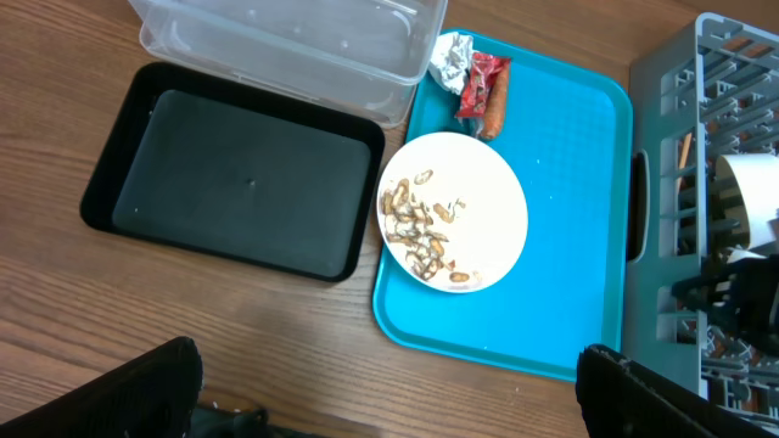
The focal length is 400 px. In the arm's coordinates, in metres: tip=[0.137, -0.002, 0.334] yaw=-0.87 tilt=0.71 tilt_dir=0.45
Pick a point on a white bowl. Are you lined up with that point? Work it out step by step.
White bowl: at (475, 178)
Going straight down, the gripper lands at: (320, 322)
Error right in the picture ~ 0.174 m
Error up in the picture ~ 0.169 m
Picture right, in the arm's axes = (cos(yaw), sin(yaw)) = (cos(-0.87), sin(-0.87)) = (0.645, -0.764)
Picture up, in the arm's axes = (-sin(yaw), cos(yaw)) = (0.764, 0.645)
Move = error right * picture right + error up * picture up = 0.174 * (0.645, -0.764) + 0.169 * (0.764, 0.645) = (0.241, -0.024) m
Target = tip + move = (0.137, -0.002) + (0.241, -0.024) = (0.378, -0.026) m
Length of the move = sqrt(0.241**2 + (-0.024)**2) = 0.242 m
Lined up (within 0.02 m)? 0.242 >= 0.02, so no
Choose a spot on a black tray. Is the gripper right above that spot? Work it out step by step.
Black tray: at (234, 183)
Going straight down, the gripper lands at: (320, 322)
Error right in the picture ~ -0.102 m
Error up in the picture ~ 0.149 m
Picture right, in the arm's axes = (cos(yaw), sin(yaw)) = (cos(-0.87), sin(-0.87)) = (0.645, -0.764)
Picture up, in the arm's axes = (-sin(yaw), cos(yaw)) = (0.764, 0.645)
Move = error right * picture right + error up * picture up = -0.102 * (0.645, -0.764) + 0.149 * (0.764, 0.645) = (0.048, 0.174) m
Target = tip + move = (0.137, -0.002) + (0.048, 0.174) = (0.185, 0.172) m
Length of the move = sqrt(0.048**2 + 0.174**2) = 0.180 m
Lined up (within 0.02 m)? 0.180 >= 0.02, so no
